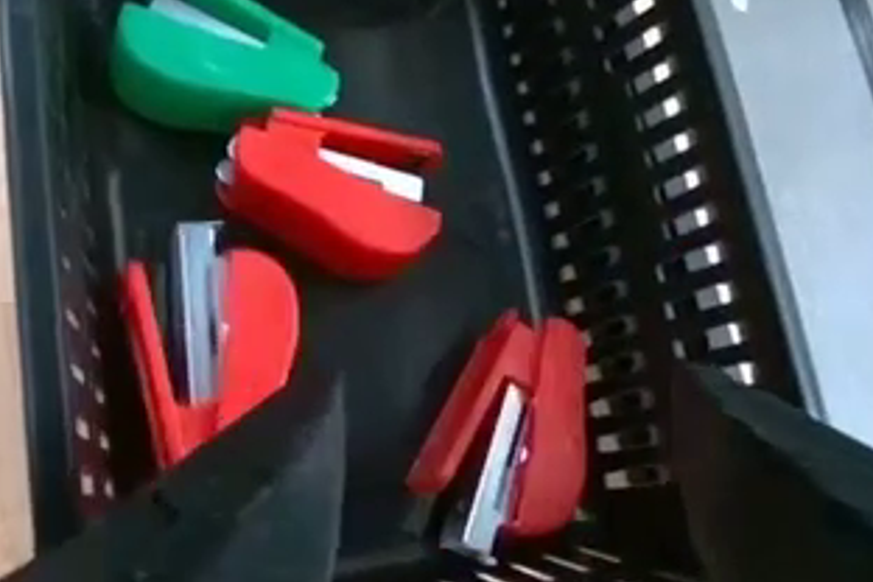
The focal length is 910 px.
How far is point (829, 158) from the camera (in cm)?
149.2
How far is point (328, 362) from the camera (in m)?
0.165
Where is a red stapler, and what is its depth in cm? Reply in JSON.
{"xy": [317, 177], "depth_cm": 15.6}
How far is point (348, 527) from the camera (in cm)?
15.7
